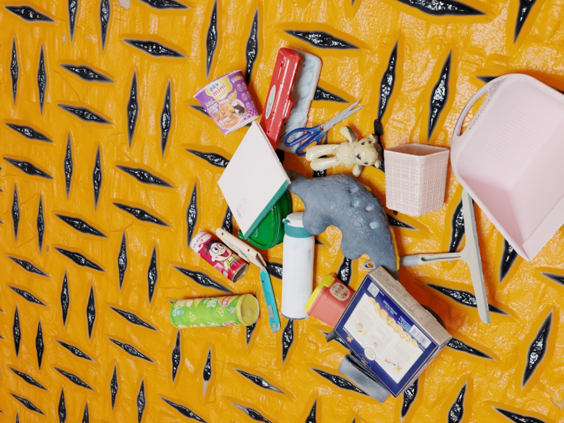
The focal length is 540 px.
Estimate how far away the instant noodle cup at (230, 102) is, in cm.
108.5
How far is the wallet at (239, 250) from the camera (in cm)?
118.2
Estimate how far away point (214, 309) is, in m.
1.222
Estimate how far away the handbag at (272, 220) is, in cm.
113.6
